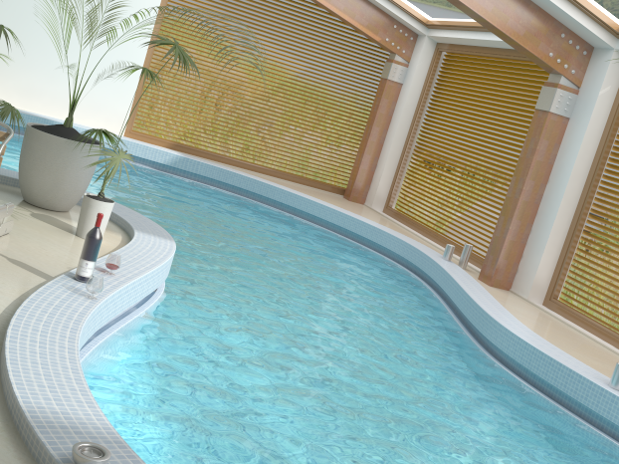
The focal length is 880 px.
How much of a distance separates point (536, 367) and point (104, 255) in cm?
376

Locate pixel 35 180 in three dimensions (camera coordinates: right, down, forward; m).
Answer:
(-2.28, -0.43, 7.26)

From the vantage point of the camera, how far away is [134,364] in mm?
5269

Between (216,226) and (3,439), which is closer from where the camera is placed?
(3,439)

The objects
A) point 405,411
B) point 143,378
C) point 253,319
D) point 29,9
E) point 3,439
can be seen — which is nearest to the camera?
point 3,439

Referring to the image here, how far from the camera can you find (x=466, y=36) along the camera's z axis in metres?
13.4

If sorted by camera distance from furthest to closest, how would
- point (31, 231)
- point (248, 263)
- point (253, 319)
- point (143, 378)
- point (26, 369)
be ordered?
point (248, 263) > point (253, 319) > point (31, 231) > point (143, 378) > point (26, 369)

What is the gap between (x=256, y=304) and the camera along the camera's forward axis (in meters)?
7.55

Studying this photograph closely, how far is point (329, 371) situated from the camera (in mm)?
6335

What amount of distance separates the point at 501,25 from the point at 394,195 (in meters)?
5.44

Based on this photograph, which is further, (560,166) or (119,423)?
(560,166)

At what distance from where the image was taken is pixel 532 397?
737 centimetres

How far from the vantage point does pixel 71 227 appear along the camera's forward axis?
278 inches

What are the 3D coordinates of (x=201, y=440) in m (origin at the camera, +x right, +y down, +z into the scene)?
(-0.55, 1.06, 4.53)

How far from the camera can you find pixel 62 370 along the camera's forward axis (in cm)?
395

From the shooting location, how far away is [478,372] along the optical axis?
25.0ft

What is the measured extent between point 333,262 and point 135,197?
2558 millimetres

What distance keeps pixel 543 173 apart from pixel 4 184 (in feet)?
20.4

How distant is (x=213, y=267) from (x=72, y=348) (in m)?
4.16

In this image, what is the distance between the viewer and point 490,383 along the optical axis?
7378mm

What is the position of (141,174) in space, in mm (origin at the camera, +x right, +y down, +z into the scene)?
(-2449, -836, 12788)

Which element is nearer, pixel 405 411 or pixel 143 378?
pixel 143 378

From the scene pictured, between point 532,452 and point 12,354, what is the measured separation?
11.8 feet
